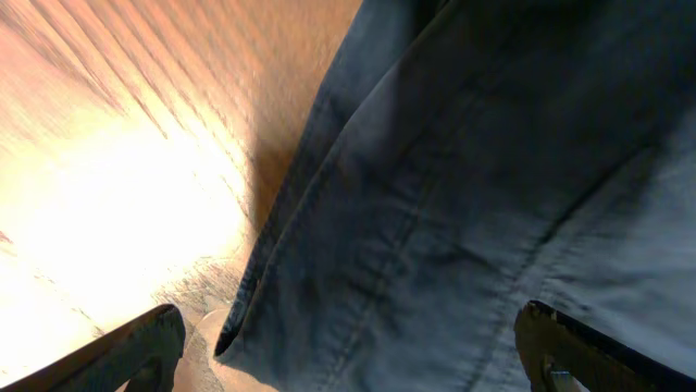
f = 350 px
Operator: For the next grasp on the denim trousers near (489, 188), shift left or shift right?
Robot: Right.
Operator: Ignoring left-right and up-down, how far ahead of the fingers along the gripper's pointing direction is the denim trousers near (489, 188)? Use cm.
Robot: 7.4 cm.
